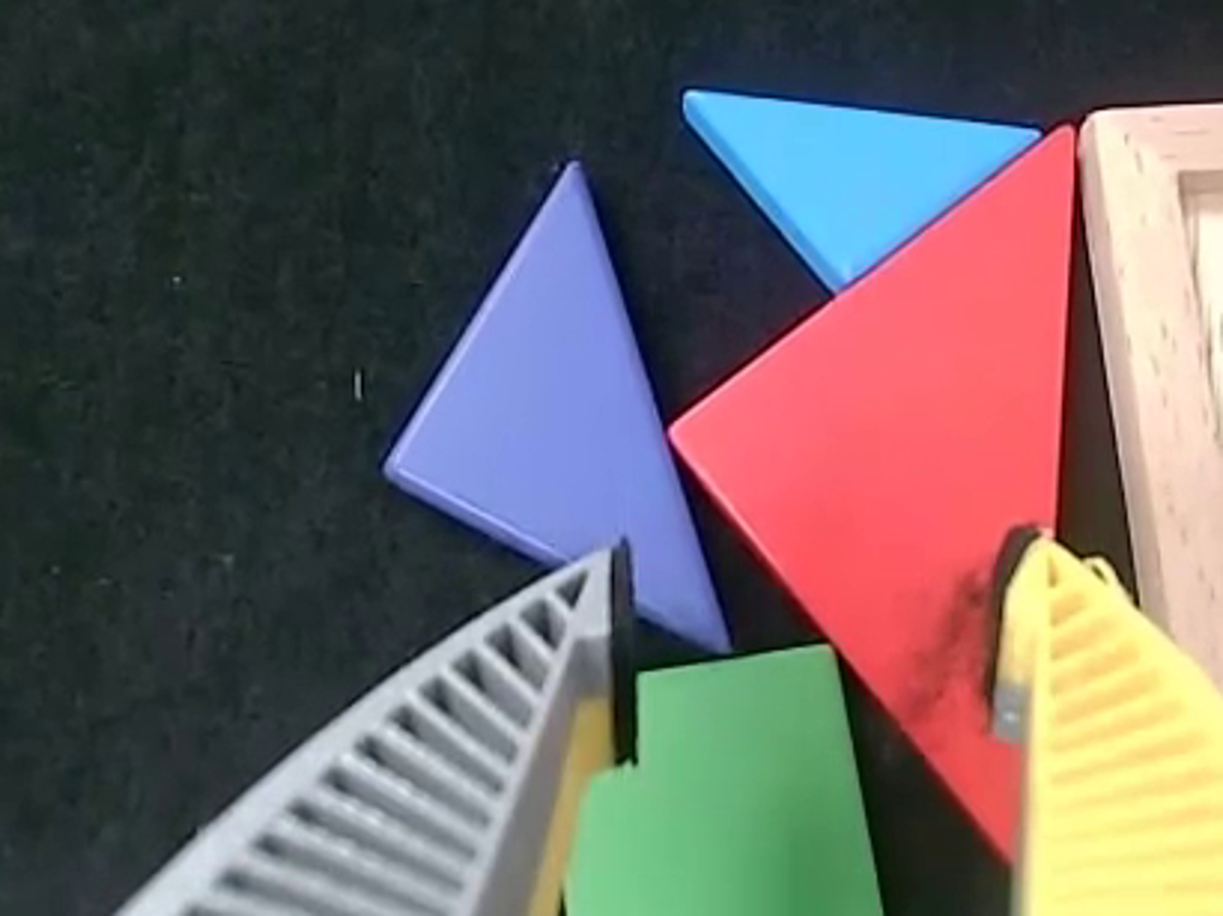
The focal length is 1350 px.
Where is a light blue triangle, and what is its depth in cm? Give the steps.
Pixel: (848, 171)
Opposite edges: (842, 288), (862, 108)
Apparent size = √((862 − 842)² + (288 − 108)²) = 181 px
True size ≈ 2.5 cm
Depth = focal length × true size / apparent size = 1350 × 2.5 / 181 = 18.6 cm
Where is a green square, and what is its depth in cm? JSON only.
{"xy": [720, 830], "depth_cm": 15.3}
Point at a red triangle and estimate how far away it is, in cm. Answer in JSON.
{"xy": [899, 443], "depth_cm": 16.6}
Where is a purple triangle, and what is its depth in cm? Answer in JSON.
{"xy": [550, 413], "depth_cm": 16.6}
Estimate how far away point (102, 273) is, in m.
0.180
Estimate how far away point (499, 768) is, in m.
0.099
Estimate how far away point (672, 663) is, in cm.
16.5
